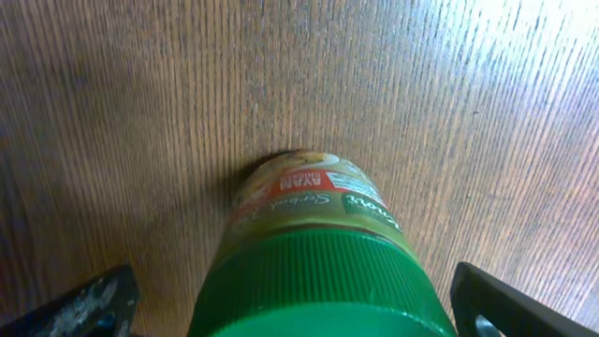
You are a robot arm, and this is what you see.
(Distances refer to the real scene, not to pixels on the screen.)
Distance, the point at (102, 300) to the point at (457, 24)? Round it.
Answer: 14cm
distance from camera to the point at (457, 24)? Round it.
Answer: 11cm
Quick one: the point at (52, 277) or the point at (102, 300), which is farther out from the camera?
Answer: the point at (52, 277)
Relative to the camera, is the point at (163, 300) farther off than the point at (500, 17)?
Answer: yep
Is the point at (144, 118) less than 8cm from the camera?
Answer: nope
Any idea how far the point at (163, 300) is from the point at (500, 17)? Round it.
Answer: 20cm
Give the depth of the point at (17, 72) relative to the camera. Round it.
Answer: 12cm
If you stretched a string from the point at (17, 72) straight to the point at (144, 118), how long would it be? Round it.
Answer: 5cm
